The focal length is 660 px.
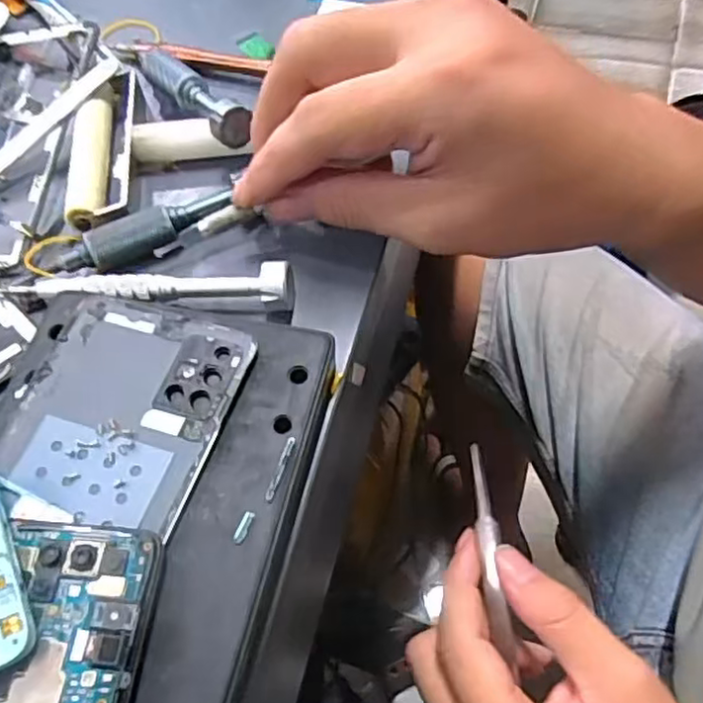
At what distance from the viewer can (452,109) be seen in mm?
214

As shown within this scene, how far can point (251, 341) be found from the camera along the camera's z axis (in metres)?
0.24

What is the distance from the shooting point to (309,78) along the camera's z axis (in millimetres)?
244

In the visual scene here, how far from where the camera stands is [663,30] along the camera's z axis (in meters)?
1.48

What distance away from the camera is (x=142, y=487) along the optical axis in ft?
0.69

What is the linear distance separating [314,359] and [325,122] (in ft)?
0.26

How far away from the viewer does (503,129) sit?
0.22m

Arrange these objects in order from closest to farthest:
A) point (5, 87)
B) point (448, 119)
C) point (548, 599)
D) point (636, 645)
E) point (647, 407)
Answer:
point (448, 119) < point (548, 599) < point (5, 87) < point (636, 645) < point (647, 407)

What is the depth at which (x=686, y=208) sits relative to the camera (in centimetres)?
26.0

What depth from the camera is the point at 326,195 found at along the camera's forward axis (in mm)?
261

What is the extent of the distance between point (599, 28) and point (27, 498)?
1602 millimetres

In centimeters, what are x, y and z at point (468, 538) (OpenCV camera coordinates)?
(5.1, 8.3, 27.8)

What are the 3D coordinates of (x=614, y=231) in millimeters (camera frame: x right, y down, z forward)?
(100, -43, 257)

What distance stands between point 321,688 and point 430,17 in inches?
23.52

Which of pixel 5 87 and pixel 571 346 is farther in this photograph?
pixel 571 346

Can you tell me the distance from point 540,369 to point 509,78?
34.0 cm

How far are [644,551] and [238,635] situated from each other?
35.5cm

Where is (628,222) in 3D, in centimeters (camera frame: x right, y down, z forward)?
(10.4, -4.6, 25.5)

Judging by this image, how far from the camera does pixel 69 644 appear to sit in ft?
0.59

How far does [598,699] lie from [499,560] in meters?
0.07

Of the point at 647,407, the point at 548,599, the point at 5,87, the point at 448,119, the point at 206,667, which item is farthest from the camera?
the point at 647,407

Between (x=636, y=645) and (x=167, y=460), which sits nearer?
(x=167, y=460)

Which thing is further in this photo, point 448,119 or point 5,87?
point 5,87
